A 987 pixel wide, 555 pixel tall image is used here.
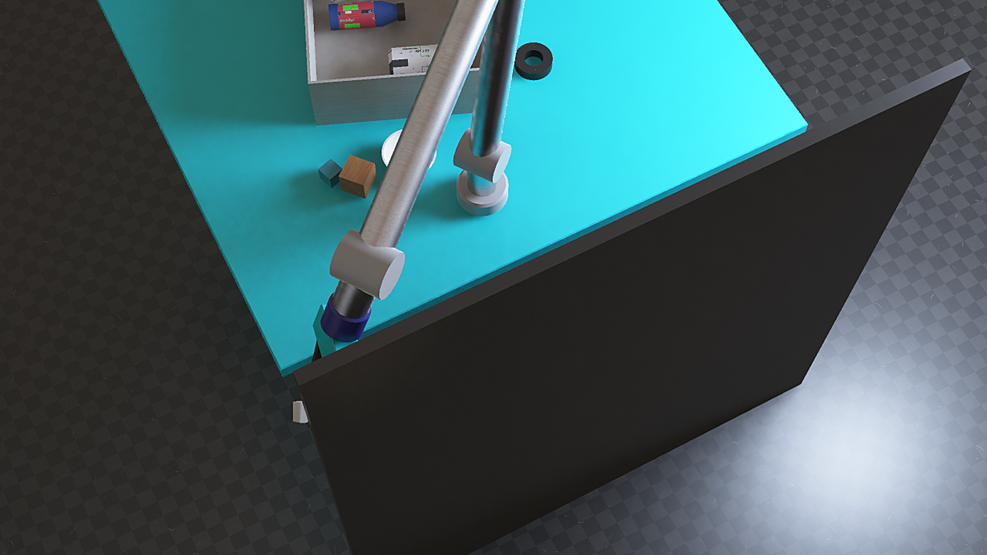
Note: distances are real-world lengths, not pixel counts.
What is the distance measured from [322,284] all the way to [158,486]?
2.567 feet

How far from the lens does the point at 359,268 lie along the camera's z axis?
5.345 feet

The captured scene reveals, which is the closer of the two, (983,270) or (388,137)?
(388,137)

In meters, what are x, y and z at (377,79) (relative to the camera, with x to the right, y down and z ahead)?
(-0.180, -0.308, 2.172)

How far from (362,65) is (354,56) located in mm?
23

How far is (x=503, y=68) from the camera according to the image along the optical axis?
1.94 meters

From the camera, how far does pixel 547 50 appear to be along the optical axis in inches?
91.25

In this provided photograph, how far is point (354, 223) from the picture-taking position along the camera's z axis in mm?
2193

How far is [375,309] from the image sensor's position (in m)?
2.13

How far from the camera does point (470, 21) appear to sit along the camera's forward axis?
1682mm

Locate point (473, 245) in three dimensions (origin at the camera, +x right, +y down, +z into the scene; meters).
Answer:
(-0.032, -0.050, 2.177)

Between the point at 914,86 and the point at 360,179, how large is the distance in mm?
843

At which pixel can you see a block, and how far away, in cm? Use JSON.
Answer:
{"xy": [330, 173], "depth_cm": 220.1}

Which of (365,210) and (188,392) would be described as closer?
(365,210)

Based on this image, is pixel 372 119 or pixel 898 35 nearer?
pixel 372 119

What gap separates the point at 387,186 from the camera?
5.422 ft

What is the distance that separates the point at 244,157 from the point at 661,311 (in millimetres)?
721

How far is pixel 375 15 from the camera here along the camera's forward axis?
2.32 m
